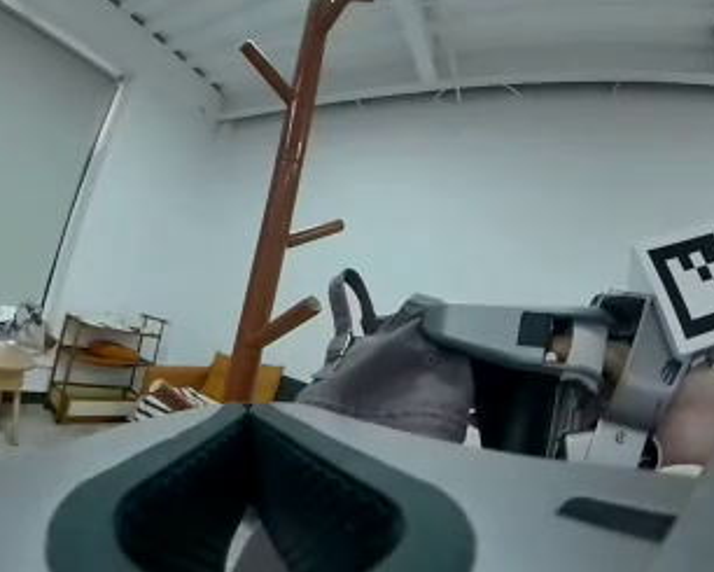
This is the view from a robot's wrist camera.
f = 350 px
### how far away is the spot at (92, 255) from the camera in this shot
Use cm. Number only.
202.8

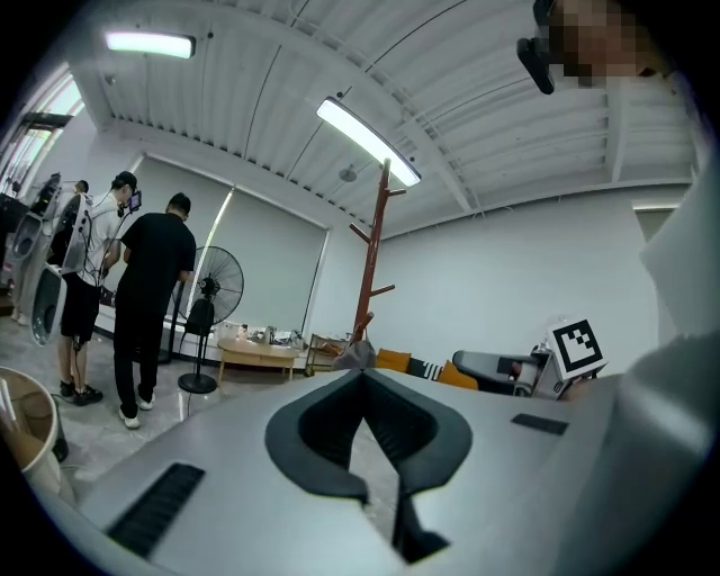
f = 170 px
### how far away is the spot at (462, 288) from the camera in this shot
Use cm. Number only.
200.8

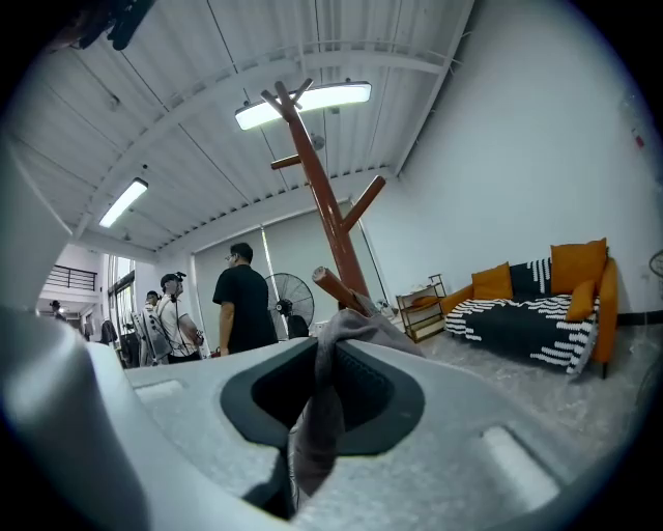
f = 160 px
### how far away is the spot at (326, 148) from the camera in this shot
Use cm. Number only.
192.9

